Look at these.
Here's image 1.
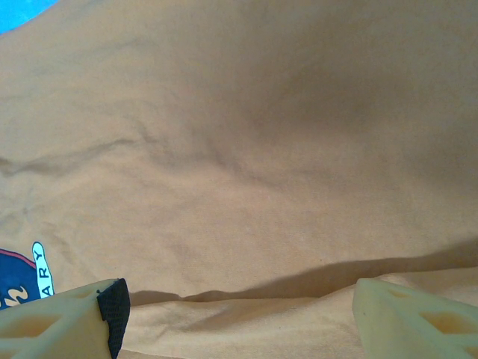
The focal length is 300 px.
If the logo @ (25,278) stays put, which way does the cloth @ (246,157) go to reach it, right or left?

left

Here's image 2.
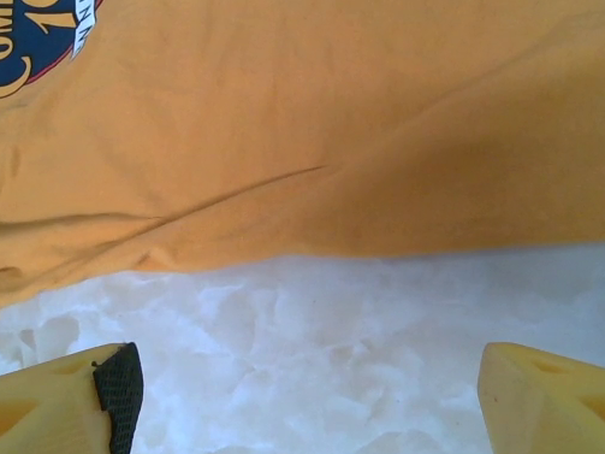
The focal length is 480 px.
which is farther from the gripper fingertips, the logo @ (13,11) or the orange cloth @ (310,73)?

the logo

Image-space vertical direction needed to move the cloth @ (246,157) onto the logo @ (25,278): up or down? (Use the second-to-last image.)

down

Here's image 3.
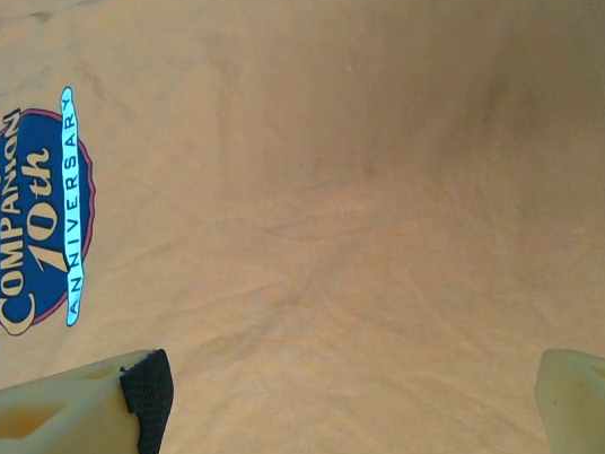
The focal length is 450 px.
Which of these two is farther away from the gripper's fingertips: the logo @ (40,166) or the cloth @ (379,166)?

the logo

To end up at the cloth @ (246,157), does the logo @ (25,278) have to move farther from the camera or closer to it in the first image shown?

closer

